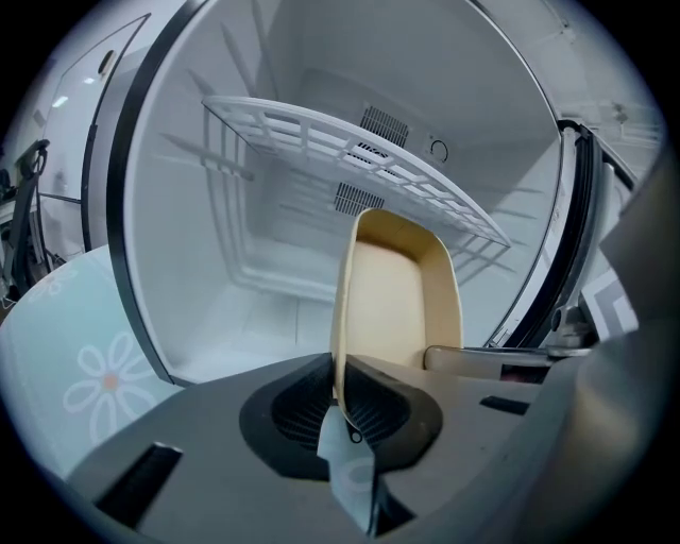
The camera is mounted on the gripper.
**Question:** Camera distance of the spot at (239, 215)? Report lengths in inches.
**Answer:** Approximately 7.8 in.

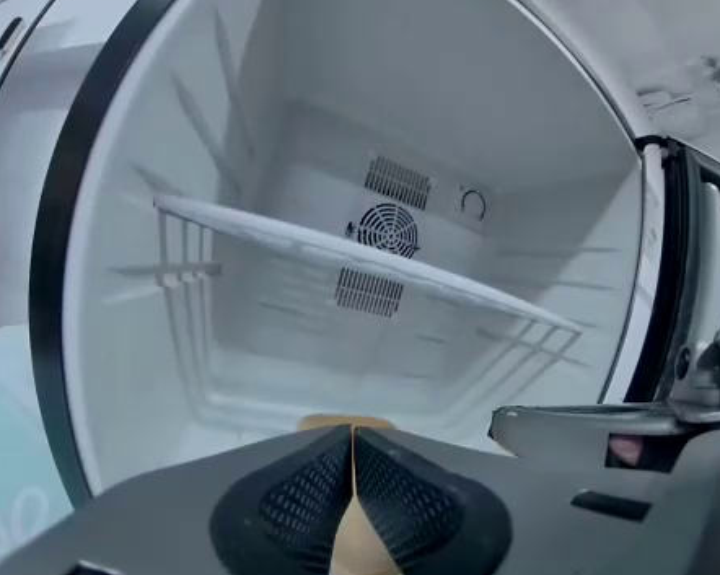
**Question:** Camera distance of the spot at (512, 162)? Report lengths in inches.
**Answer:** Approximately 10.4 in.

